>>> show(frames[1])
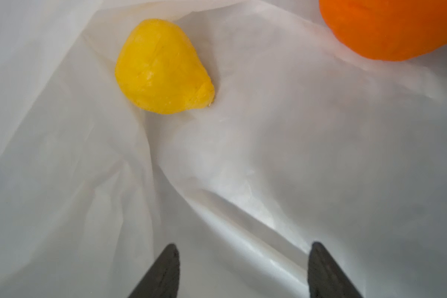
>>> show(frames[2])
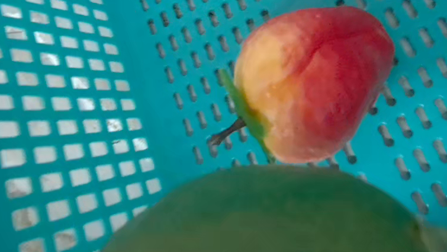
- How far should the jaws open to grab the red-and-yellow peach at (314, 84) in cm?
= 6.9
